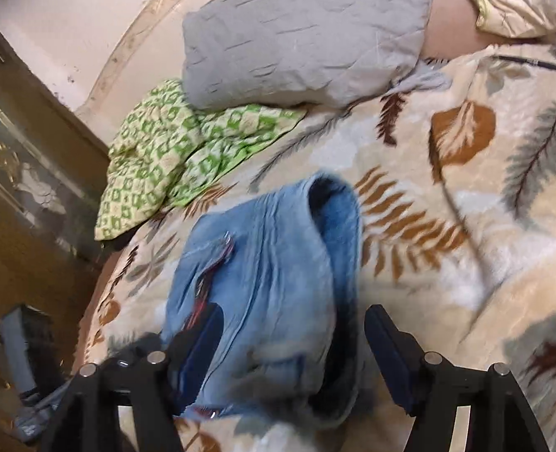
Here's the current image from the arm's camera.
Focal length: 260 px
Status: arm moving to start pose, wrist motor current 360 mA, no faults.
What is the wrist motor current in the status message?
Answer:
The wrist motor current is 360 mA.
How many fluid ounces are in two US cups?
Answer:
16 fluid ounces
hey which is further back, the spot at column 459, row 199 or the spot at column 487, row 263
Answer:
The spot at column 459, row 199.
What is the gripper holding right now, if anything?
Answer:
The gripper doesn't appear to be holding anything; its black fingers are apart.
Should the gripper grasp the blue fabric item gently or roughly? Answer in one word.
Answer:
Gently
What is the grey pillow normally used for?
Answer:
It is normally used to support the head when resting or sleeping.
